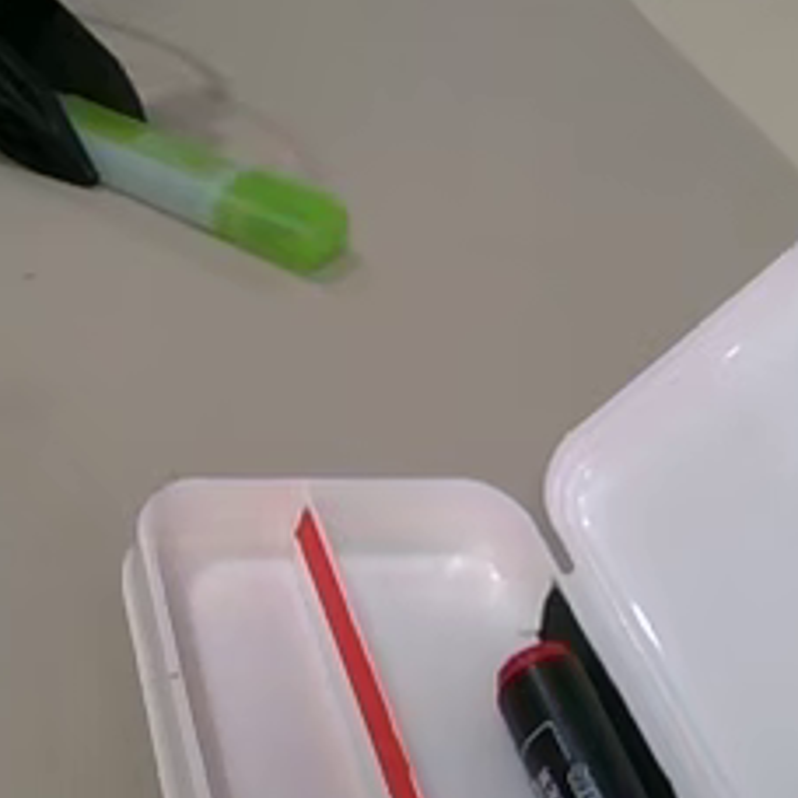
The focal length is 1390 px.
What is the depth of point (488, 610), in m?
0.31
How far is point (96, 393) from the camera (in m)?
0.36
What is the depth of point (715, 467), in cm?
29.7
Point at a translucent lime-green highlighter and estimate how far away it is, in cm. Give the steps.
Pixel: (288, 222)
Endpoints: (78, 128), (344, 246)
Size in the image = sqrt((344 - 78)**2 + (246 - 128)**2) = 291 px
True size ~ 9.3 cm
Depth = focal length * true size / size in the image = 1390 * 9.3 / 291 = 44.4 cm
